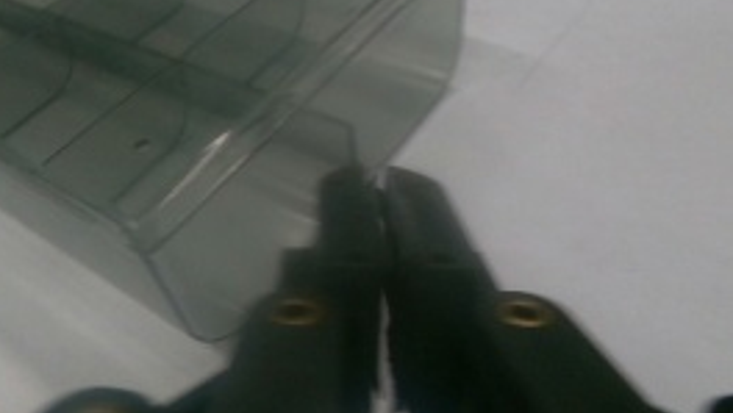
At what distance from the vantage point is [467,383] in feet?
0.235

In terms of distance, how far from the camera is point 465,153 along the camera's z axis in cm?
17.2

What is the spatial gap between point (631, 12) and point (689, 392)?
137 mm

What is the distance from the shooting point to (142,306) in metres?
0.151

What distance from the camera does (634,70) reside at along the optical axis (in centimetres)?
19.1

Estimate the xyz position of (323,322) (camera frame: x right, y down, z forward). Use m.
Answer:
(-0.005, 0.014, 0.070)

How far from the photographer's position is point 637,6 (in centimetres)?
21.3

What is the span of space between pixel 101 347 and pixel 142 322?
11 millimetres

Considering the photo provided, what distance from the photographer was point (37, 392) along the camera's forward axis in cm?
13.7

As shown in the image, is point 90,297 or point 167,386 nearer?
point 167,386

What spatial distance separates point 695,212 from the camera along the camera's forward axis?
153 millimetres

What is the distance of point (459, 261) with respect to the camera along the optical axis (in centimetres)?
7.8

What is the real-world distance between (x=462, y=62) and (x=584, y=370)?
151 millimetres

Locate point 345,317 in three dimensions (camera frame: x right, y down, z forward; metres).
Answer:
(-0.003, 0.014, 0.078)

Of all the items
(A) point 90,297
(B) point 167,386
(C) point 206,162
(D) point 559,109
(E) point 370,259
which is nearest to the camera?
(E) point 370,259

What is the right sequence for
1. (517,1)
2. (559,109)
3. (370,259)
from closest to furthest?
1. (370,259)
2. (559,109)
3. (517,1)

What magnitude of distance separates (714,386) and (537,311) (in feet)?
0.247

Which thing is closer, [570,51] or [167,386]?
[167,386]

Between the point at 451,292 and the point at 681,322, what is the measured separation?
84 millimetres

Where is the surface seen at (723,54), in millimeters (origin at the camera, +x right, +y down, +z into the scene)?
(110, -47, 193)

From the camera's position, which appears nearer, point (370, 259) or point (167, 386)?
point (370, 259)

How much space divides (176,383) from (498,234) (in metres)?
0.085

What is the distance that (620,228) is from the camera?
152mm
